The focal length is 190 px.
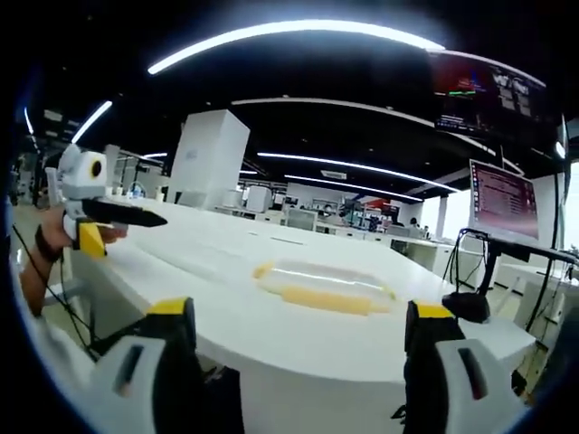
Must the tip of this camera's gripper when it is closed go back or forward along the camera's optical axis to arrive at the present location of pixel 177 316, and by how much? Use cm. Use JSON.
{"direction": "back", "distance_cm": 5.8}

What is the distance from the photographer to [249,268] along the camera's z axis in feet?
1.046

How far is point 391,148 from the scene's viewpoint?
3.455 metres

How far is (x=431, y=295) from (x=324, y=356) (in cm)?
28.4

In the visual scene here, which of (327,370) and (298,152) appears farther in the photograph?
(298,152)

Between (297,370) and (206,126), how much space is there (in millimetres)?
3765

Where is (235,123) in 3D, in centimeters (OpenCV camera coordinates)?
(-124.9, -188.6, 322.1)

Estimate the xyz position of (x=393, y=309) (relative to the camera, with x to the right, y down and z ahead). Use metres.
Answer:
(0.135, 0.128, 0.226)

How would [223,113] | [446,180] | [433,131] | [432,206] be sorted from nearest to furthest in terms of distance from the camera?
[433,131] < [223,113] < [446,180] < [432,206]

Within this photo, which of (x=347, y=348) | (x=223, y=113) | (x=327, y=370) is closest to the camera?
(x=327, y=370)

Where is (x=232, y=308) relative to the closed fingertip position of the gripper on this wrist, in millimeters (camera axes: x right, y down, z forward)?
(-83, 40, 52)

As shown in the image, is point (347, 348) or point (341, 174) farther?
point (341, 174)

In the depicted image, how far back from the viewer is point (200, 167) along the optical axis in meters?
2.874

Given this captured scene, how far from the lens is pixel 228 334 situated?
13.3cm

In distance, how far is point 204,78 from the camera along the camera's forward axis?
6.764 feet

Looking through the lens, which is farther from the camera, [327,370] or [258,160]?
[258,160]

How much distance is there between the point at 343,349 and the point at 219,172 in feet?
11.183

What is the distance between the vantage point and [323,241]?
81.9 cm

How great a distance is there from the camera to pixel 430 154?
309.6 centimetres

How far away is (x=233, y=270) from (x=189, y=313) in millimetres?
219

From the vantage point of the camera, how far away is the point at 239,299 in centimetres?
20.2

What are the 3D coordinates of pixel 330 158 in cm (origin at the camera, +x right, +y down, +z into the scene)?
(78.4, -155.8, 462.1)

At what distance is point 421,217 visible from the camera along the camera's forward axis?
438.4 centimetres

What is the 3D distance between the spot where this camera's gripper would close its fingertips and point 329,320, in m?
0.088

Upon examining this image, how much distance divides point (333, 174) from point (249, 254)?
15.050 feet

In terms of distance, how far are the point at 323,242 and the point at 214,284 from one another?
1.997ft

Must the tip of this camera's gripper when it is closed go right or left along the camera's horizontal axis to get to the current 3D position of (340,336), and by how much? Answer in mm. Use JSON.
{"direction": "right", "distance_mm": 29}
